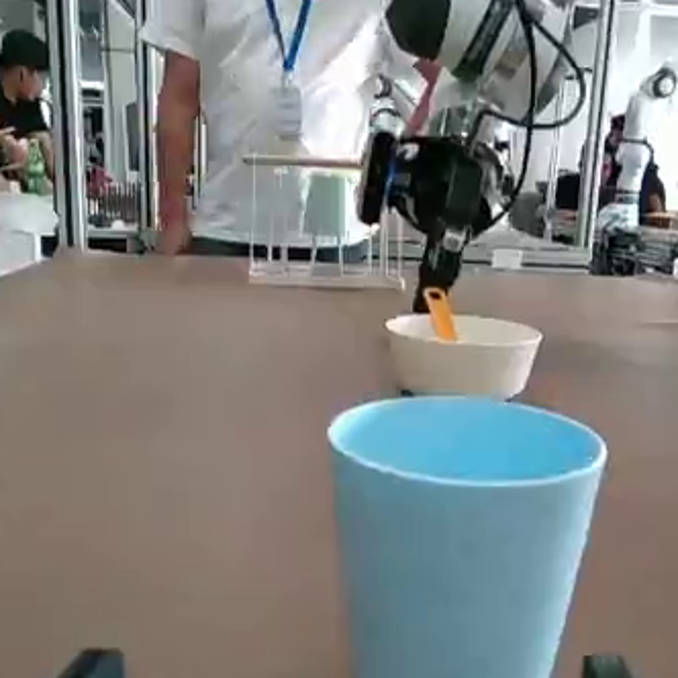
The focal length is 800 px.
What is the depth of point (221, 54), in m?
1.44
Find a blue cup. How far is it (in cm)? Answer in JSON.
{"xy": [466, 495], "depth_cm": 18.4}
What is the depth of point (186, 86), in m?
1.47
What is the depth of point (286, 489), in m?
0.40
